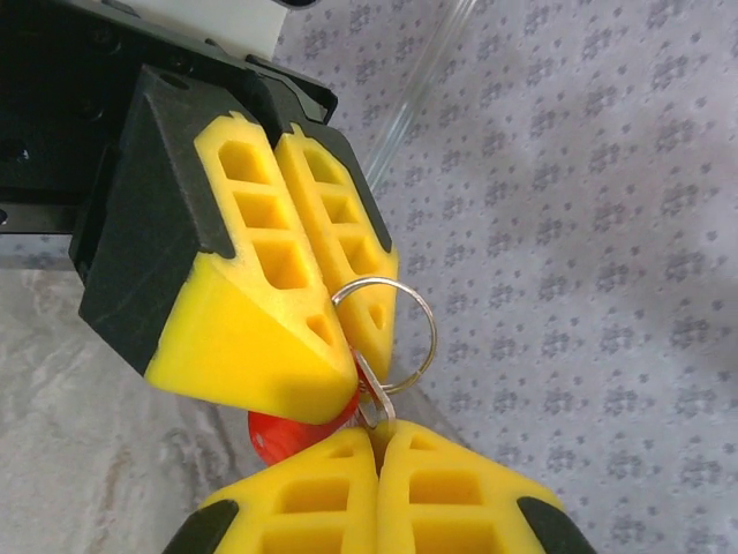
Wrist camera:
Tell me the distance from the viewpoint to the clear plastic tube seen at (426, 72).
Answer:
84.9 cm.
